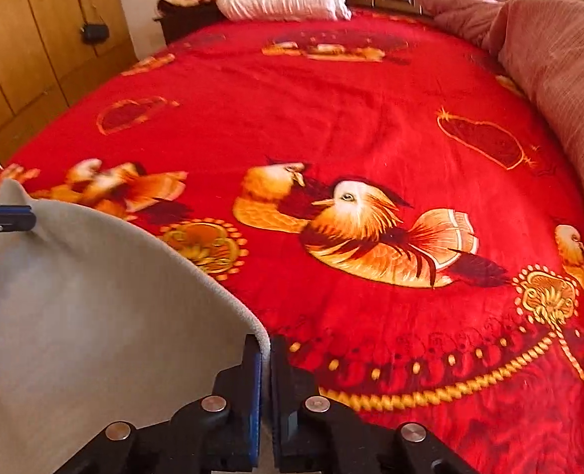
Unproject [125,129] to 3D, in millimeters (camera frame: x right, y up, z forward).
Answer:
(-250, 172, 404)

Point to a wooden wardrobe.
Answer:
(18, 20)

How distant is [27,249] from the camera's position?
0.21 meters

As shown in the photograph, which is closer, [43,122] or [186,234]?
[186,234]

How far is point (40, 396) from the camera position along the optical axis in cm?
14.2

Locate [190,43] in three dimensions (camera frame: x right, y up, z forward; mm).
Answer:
(-323, 664, 848)

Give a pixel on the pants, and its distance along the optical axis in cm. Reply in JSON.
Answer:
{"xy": [93, 329], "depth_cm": 17.9}

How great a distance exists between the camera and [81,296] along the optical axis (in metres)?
0.19

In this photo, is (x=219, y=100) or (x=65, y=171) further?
(x=219, y=100)

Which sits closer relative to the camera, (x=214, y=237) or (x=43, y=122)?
(x=214, y=237)

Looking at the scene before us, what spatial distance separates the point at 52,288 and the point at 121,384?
116 millimetres

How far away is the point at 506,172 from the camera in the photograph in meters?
0.29

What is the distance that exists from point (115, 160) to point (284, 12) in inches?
40.74

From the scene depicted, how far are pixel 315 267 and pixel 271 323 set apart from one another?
0.05 meters

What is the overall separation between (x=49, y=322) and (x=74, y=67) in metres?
2.13

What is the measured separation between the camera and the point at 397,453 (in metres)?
0.06

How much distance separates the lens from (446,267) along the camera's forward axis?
0.676 ft

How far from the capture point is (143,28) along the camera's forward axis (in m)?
1.75

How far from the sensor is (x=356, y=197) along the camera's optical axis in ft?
0.85
